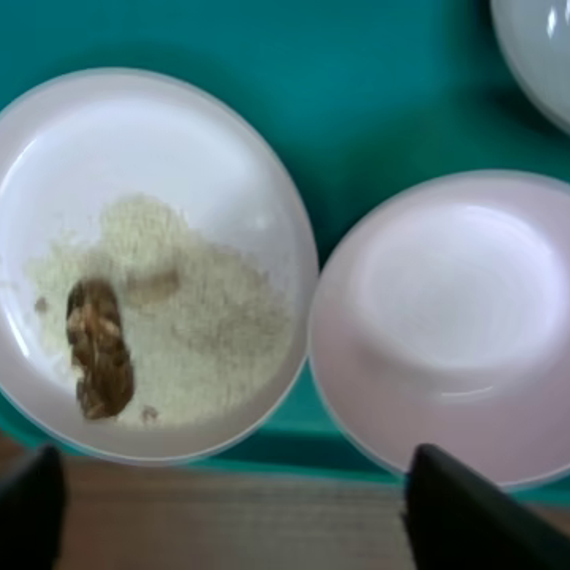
Question: What's the fingertip-to-target distance if the target is the mottled brown food scrap @ column 100, row 350 in centimetres?
Answer: roughly 16.8 cm

Question: Which way to the round white plate @ column 114, row 133 from the tool tip, left or right?
Answer: left

Question: so is the teal rectangular serving tray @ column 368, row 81 left of the tool tip or what
Answer: no

